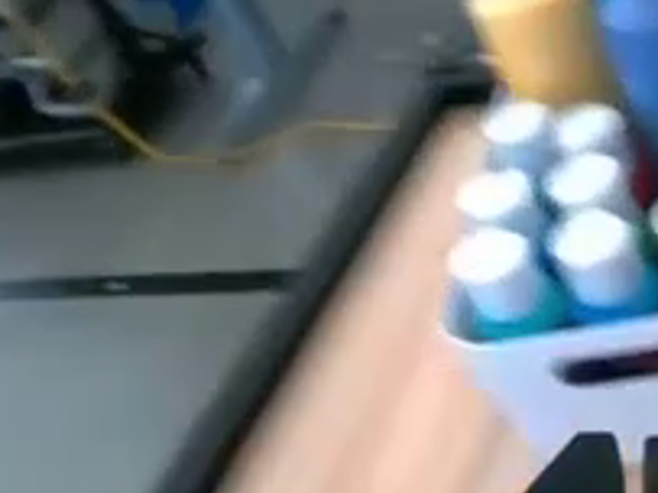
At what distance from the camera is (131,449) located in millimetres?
2030

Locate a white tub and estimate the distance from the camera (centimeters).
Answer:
(643,394), 35.3 centimeters

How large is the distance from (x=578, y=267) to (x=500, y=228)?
0.042 meters

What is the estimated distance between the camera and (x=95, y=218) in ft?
9.354

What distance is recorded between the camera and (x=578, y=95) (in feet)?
1.374

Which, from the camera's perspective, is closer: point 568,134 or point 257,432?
point 568,134

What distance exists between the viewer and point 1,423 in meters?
2.300

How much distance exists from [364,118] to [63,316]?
2.739ft

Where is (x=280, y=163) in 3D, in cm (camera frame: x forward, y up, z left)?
(264.9, 19.9, 10.6)

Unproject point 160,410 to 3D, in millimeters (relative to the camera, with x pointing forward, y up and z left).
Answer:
(2079, -314, 309)

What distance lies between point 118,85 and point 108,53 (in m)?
0.087

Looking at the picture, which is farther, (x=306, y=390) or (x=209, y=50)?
(x=209, y=50)

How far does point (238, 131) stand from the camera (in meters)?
2.893

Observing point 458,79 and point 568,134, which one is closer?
point 568,134

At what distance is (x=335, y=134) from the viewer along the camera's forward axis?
8.623 ft

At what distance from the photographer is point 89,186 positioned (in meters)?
3.032

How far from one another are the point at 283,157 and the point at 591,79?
2.254m

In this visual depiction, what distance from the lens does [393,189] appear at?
629 mm
